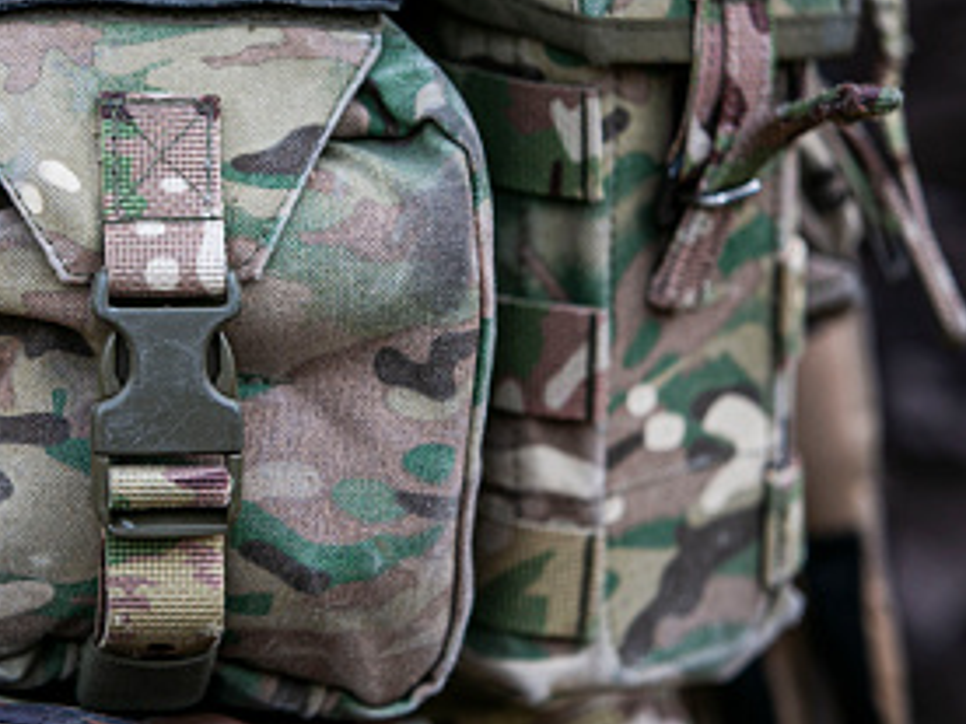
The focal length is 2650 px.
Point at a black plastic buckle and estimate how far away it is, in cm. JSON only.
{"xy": [166, 407], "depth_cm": 56.7}
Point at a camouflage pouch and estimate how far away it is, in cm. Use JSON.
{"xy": [628, 194], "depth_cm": 64.1}
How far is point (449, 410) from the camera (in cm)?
59.7
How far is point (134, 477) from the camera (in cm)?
56.9
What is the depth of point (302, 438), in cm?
59.5
